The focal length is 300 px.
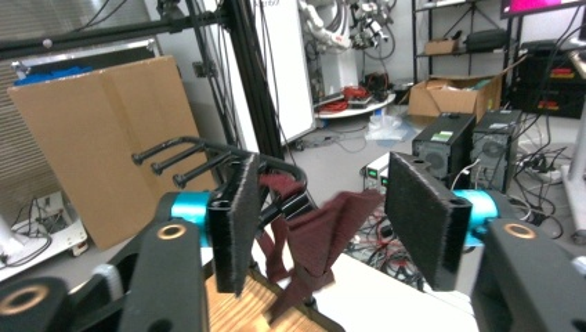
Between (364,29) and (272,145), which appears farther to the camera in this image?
(364,29)

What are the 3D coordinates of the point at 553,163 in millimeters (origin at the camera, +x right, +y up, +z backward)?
(1367, 8, -1563)

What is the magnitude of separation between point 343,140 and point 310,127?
0.980 feet

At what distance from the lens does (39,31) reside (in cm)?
218.7

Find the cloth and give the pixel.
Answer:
(318,234)

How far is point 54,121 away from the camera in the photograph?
53.83 inches

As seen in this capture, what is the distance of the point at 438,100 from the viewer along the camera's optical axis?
2.231 metres

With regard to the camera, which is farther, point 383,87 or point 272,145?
point 383,87

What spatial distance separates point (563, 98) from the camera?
2023mm

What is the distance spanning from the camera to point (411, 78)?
3.028 meters

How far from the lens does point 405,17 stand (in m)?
2.838

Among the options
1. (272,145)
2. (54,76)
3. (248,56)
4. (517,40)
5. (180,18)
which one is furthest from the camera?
(517,40)

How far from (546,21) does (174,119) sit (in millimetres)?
2686

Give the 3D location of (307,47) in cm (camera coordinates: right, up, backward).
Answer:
(14.0, 111.3, -283.6)

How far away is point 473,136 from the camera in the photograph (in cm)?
137.8

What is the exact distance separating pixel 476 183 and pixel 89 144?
1.891 metres

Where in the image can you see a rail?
[208,162]

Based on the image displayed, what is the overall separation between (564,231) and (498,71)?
1.813 m

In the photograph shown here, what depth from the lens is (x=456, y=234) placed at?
0.074 m
